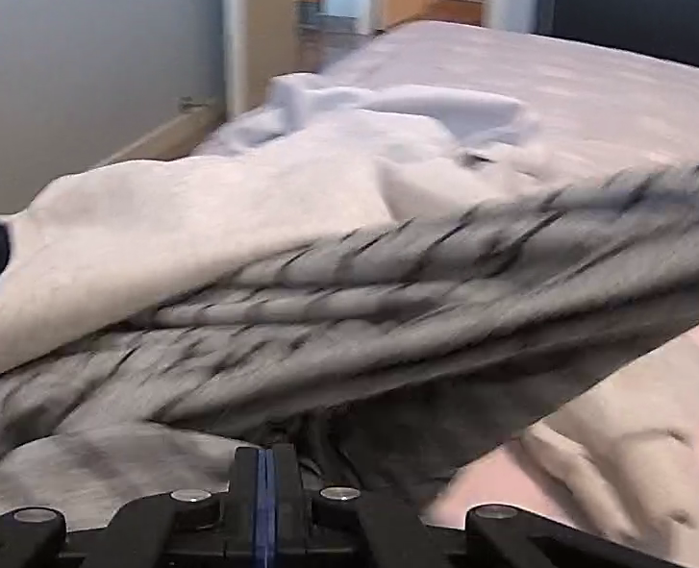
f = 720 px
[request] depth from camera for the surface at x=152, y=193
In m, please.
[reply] 0.419
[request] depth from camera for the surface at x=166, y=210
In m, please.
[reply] 0.402
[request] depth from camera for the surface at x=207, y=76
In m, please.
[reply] 1.829
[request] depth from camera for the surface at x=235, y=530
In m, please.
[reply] 0.102
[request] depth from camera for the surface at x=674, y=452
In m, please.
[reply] 0.356
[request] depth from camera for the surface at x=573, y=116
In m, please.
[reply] 0.991
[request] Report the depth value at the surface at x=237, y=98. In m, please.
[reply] 1.938
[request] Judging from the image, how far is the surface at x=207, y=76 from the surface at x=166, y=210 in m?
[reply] 1.536
